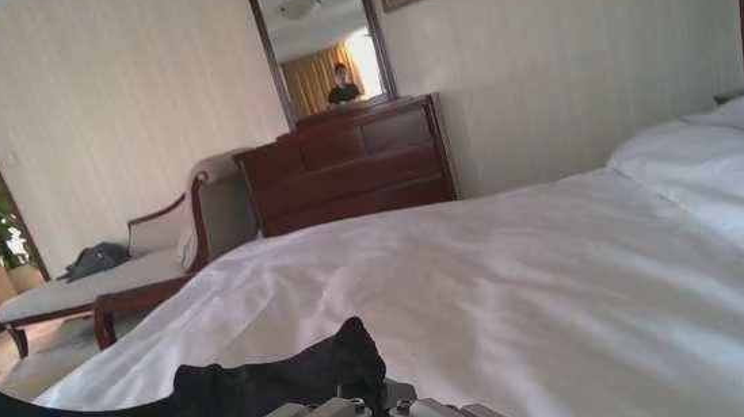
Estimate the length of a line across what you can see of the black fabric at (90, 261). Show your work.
Physical size ≈ 45.4 cm
Endpoints: (65, 271), (127, 248)
Size in the image = √((127 − 65)² + (271 − 248)²) = 66 px
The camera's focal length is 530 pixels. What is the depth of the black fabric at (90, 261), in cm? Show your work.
Distance from the camera = focal length × physical size ÷ size in the image = 530 × 45.4 ÷ 66 = 364.6 cm
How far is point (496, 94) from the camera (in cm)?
305.4
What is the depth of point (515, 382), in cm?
48.4
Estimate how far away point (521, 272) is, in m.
0.744
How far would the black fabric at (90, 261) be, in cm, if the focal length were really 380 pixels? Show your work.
Distance from the camera = focal length × physical size ÷ size in the image = 380 × 45.4 ÷ 66 = 261.4 cm
